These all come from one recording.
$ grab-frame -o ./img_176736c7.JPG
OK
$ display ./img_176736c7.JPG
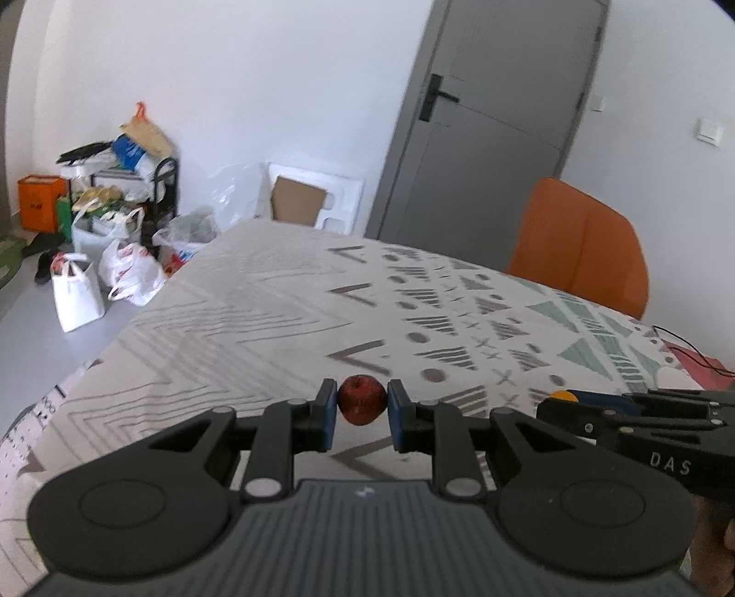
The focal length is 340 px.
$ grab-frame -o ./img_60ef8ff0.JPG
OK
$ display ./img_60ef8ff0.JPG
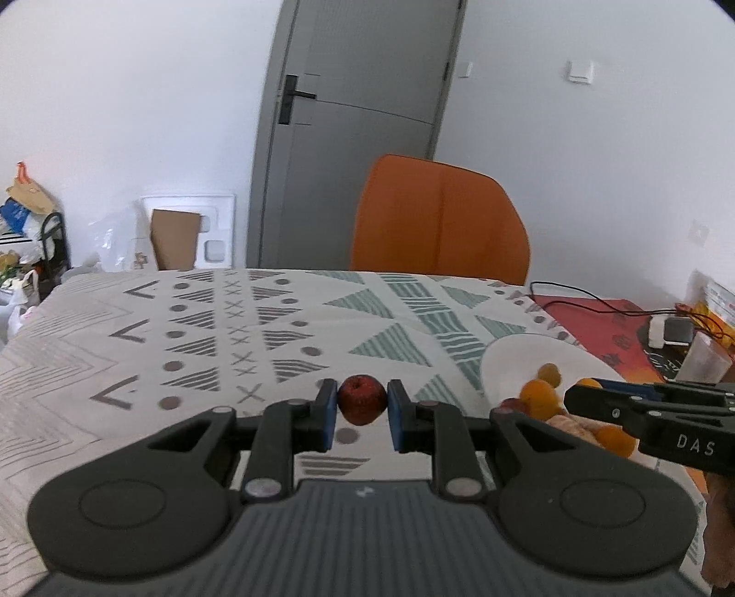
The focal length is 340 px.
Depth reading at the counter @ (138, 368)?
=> about 9.3 inches
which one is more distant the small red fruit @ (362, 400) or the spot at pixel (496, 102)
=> the spot at pixel (496, 102)
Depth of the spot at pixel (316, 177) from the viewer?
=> about 59.1 inches
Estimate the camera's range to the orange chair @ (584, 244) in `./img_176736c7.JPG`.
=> about 27.5 inches
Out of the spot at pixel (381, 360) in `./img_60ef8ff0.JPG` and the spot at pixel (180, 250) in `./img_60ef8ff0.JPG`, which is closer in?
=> the spot at pixel (381, 360) in `./img_60ef8ff0.JPG`
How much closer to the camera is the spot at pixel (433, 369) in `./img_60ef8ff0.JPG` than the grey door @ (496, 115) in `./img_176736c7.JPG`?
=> 39.4 inches
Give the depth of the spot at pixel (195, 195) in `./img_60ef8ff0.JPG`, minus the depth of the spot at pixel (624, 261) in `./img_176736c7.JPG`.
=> 26.5 inches
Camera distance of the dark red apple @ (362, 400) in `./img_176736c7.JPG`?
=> about 5.2 inches
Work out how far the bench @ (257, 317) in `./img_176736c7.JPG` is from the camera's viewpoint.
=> about 9.7 inches
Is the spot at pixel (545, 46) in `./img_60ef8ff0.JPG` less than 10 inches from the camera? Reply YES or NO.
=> NO
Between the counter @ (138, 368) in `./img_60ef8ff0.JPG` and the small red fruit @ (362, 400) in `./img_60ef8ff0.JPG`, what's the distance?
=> about 8.5 inches
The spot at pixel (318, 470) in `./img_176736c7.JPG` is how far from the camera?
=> about 6.2 inches
